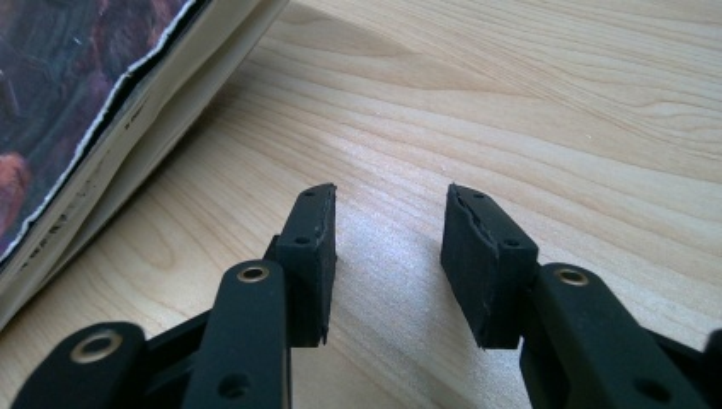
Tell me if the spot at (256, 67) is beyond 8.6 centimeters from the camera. Yes.
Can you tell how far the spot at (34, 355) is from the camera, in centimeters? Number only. 9.8
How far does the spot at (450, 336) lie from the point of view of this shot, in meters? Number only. 0.098
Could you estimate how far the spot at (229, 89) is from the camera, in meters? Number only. 0.157
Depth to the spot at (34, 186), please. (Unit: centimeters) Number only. 8.6
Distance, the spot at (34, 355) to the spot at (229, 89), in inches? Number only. 4.4
